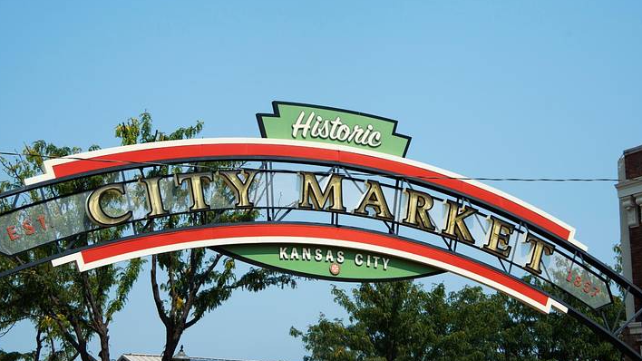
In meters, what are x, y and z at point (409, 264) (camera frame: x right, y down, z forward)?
(1.75, 1.66, 17.77)

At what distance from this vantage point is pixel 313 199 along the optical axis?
683 inches

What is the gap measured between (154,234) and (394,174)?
15.9 feet

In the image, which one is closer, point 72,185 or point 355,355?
point 72,185

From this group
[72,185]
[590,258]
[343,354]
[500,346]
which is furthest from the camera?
[500,346]

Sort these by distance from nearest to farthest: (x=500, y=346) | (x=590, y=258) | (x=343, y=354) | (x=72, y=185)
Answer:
(x=590, y=258), (x=72, y=185), (x=343, y=354), (x=500, y=346)

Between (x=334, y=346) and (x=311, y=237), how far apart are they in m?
16.9

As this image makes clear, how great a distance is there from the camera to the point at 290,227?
16.8m

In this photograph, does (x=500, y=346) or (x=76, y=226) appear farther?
(x=500, y=346)

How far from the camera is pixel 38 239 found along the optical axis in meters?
15.7

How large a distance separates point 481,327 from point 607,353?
8.19 meters

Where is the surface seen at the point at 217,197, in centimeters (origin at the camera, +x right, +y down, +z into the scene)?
(-197, 32, 1702)

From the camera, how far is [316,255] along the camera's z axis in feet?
56.1

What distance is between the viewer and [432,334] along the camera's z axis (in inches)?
1303

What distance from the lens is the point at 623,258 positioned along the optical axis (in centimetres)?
2239

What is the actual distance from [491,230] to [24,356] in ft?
85.8

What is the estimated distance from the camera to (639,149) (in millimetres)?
22375

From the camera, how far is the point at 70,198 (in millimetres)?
16373

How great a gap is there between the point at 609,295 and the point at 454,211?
4.22m

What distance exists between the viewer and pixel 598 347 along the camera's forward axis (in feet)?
136

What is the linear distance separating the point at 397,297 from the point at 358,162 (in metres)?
15.9

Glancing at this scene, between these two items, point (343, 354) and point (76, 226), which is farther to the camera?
point (343, 354)

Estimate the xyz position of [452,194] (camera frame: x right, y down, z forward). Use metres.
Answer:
(2.68, 0.29, 18.25)
